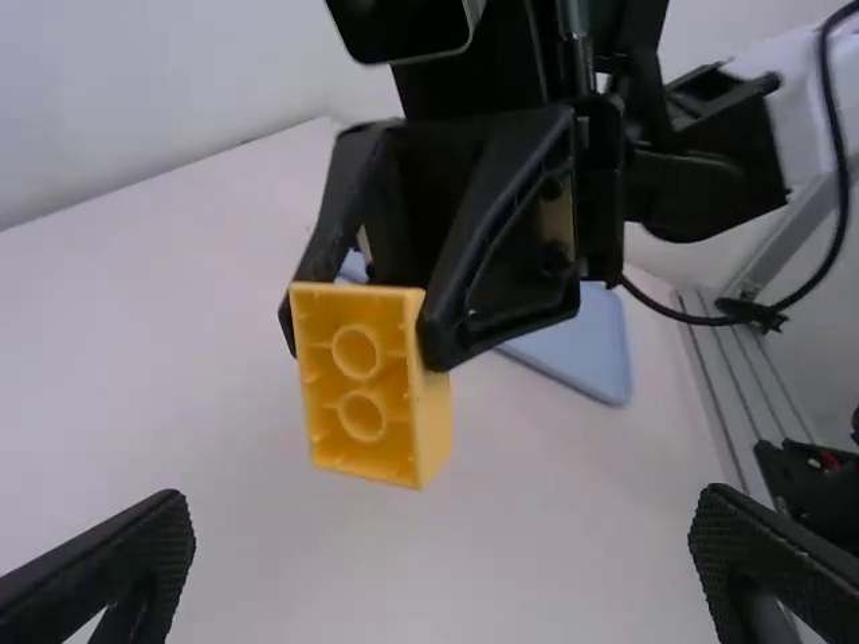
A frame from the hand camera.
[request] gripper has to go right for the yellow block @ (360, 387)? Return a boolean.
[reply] false
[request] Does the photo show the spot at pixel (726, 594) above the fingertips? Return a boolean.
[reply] false
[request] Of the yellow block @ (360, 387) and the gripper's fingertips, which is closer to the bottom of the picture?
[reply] the gripper's fingertips
